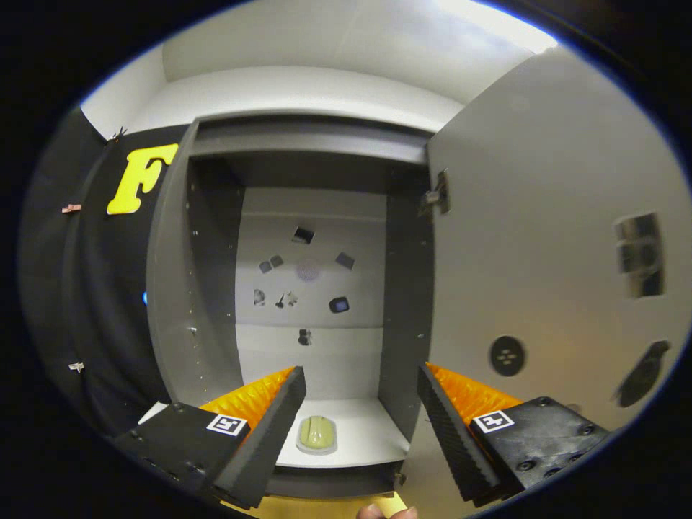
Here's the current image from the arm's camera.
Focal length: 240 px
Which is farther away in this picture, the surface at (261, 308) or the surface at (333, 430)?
the surface at (261, 308)
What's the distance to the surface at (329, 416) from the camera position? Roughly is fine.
about 43 centimetres
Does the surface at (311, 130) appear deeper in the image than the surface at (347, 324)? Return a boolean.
false
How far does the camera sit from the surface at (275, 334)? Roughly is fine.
about 50 centimetres
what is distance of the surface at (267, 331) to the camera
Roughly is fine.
about 50 centimetres
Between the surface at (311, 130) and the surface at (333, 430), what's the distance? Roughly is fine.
about 63 centimetres
